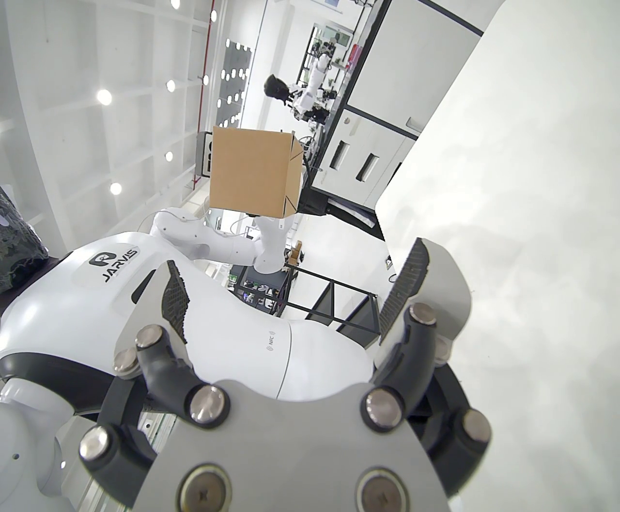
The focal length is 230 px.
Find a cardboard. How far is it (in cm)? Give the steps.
Position in the image: (255, 166)
Edges: (251, 213), (259, 130)
Size in pixels = √((259 − 251)² + (213 − 130)²) = 83 px
Actual size ≈ 7.9 cm
Distance = focal length × actual size / size in pixels = 230 × 7.9 / 83 = 21.9 cm
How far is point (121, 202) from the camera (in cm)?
482.9
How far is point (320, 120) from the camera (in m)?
2.04
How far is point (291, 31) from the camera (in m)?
5.37
